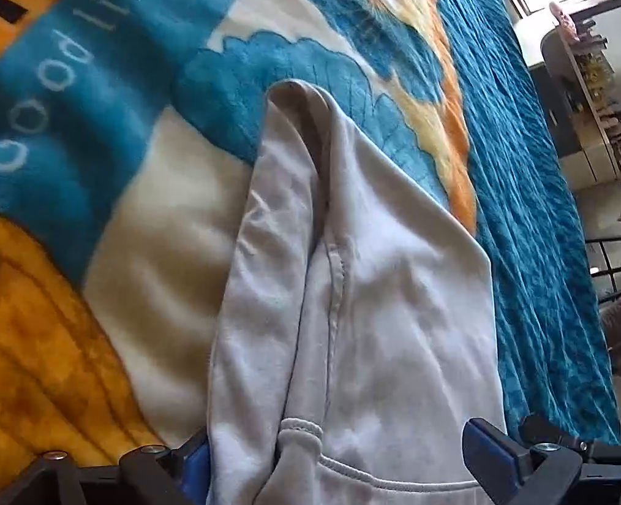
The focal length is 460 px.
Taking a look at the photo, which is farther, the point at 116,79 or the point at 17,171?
the point at 116,79

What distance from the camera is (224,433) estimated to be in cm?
12.0

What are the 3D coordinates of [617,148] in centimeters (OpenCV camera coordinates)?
(160.5, -62.4, 199.7)

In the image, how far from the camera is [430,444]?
0.597 feet

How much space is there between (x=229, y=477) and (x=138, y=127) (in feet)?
0.378

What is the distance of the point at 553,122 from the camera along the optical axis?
1849 mm

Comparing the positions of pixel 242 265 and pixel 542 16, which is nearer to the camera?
pixel 242 265

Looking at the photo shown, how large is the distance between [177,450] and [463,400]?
156mm

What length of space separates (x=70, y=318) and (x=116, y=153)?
0.055m

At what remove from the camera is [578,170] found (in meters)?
2.038

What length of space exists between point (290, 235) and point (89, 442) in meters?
0.095

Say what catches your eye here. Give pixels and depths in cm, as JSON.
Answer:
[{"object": "blanket", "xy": [16, 144], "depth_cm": 11.1}]

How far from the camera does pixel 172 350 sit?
0.443 ft

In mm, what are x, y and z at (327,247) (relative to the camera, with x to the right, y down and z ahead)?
(6, -2, 171)

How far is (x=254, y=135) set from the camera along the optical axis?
183 millimetres

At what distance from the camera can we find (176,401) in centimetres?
12.9

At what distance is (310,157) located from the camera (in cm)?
18.4

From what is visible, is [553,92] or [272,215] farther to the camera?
[553,92]
